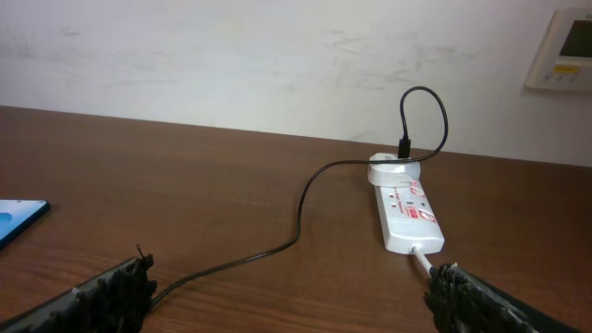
If the hand keeps moving straight where it points, how far until the fingertips are level with the phone?
approx. 23.4 centimeters

What's the approach-axis offset to the white adapter @ (412, 231) from the fingertips?
approx. 21.2 centimeters

Where's the white adapter @ (412, 231) relative to the claw, left or right?
right

